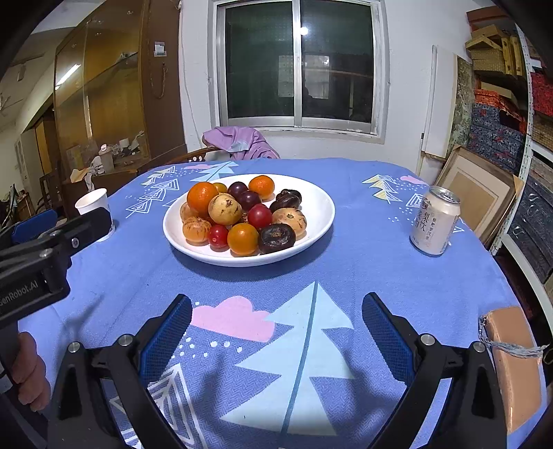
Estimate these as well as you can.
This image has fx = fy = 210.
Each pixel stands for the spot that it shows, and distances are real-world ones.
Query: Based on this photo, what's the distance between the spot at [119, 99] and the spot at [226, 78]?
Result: 77.1 centimetres
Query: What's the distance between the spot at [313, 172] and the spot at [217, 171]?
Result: 25.2 centimetres
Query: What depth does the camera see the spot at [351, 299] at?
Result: 21.4 centimetres
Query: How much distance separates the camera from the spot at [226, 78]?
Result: 120.4 centimetres
